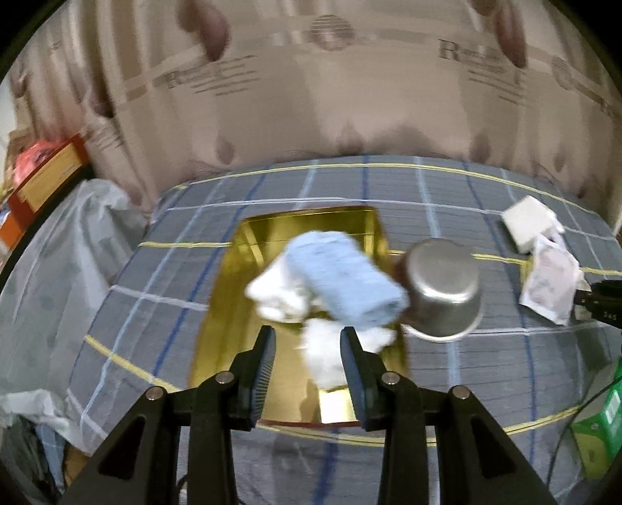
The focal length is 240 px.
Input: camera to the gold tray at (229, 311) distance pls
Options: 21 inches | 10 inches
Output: 10 inches
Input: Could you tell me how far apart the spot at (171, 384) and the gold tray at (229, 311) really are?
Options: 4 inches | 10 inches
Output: 4 inches
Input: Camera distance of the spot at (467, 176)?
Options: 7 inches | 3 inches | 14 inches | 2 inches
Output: 14 inches
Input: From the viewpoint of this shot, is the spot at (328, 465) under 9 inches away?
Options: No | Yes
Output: Yes
